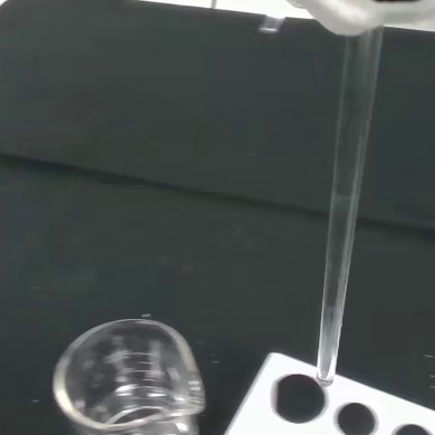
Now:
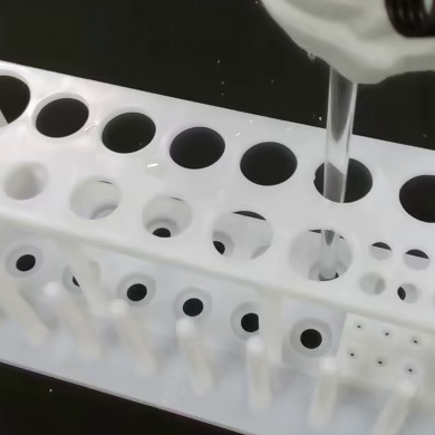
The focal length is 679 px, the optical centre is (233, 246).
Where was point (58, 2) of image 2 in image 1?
[289, 284]
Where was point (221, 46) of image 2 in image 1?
[431, 342]
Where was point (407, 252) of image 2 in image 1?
out of view
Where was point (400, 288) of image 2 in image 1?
out of view
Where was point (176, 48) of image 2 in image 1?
[392, 339]
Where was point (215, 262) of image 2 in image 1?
out of view
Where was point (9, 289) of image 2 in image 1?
out of view
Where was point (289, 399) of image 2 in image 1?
out of view
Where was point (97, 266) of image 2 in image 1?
out of view
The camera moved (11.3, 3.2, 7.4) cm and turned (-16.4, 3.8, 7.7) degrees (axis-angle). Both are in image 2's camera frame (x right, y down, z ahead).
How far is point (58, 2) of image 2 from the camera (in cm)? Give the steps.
Same point in image 1: (289, 284)
Lens distortion: small
Corrected for the turn = (289, 284) rotated by (16.4, -3.8, -7.7) degrees = (236, 82)
Shift in x = 236 − 58 = 178 px
Pixels from centre = 236 − 233 = 3 px
Depth = (focal length × move right − pixels from centre × move ahead) / shift = (679 × 11.3 − 3 × 7.4) / 178 = (7672.7 − 22.2) / 178 = 7650.5 / 178 = 43.0 cm
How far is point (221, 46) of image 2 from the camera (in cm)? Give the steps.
Same point in image 1: (431, 342)
Lens distortion: small
Corrected for the turn = (431, 342) rotated by (16.4, -3.8, -7.7) degrees = (382, 123)
Shift in x = 382 − 221 = 161 px
Pixels from centre = 382 − 233 = 149 px
Depth = (focal length × move right − pixels from centre × move ahead) / shift = (679 × 11.3 − 149 × 7.4) / 161 = (7672.7 − 1102.6) / 161 = 6570.1 / 161 = 40.8 cm
